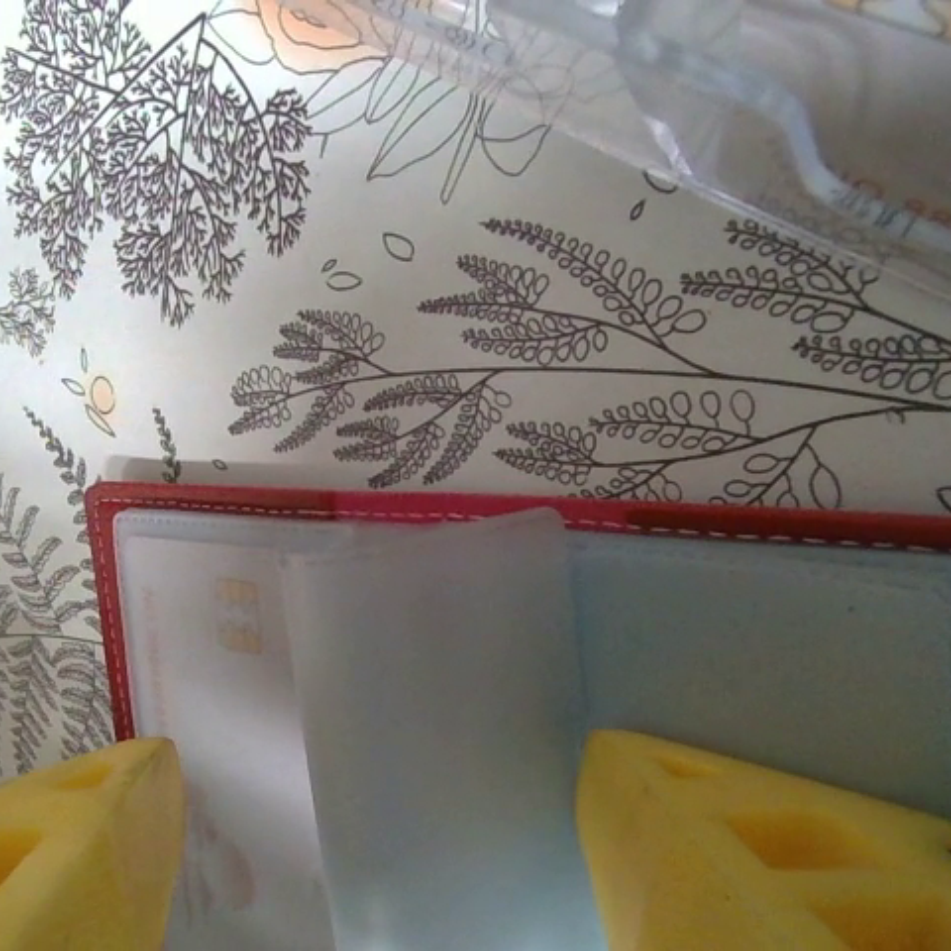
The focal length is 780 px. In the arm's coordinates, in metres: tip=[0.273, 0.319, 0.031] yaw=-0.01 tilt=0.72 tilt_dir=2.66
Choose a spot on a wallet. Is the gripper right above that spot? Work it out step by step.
Wallet: at (377, 672)
Going straight down, the gripper lands at: (386, 769)
Error right in the image ≈ 0.003 m
Error up in the image ≈ 0.015 m
Image right, in the arm's axes = (cos(yaw), sin(yaw)) = (cos(-0.01), sin(-0.01)) = (1.000, -0.010)
Image up, in the arm's axes = (-sin(yaw), cos(yaw)) = (0.010, 1.000)
Move = error right · image right + error up · image up = 0.003 · (1.000, -0.010) + 0.015 · (0.010, 1.000) = (0.003, 0.015) m
New position = tip + move = (0.273, 0.319) + (0.003, 0.015) = (0.276, 0.334) m
Distance to move = √(0.003² + 0.015²) = 0.015 m
Lined up (within 0.02 m)? 0.015 < 0.02, so yes
